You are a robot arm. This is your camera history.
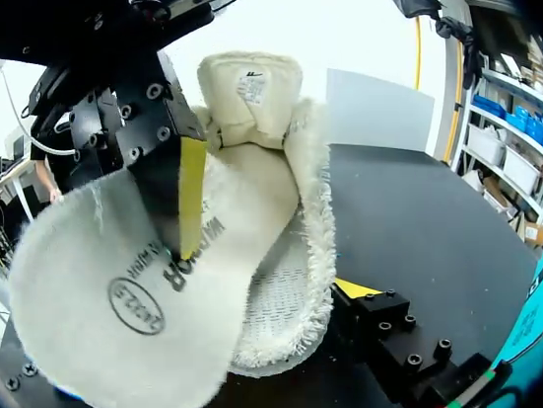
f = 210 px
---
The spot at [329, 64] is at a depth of 1273 millimetres.
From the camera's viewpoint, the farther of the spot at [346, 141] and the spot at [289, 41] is the spot at [289, 41].
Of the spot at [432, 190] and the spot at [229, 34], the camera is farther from the spot at [229, 34].
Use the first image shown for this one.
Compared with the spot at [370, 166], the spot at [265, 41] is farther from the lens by 852 millimetres.
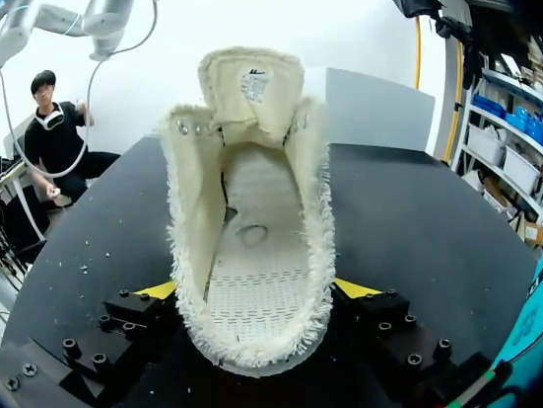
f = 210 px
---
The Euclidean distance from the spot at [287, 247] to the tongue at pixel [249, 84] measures 133 millimetres.
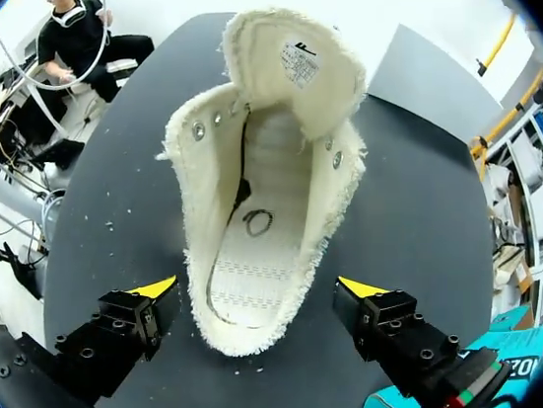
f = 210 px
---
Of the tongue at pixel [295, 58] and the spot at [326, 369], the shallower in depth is the tongue at pixel [295, 58].
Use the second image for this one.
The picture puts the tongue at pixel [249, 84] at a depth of 154 millimetres.
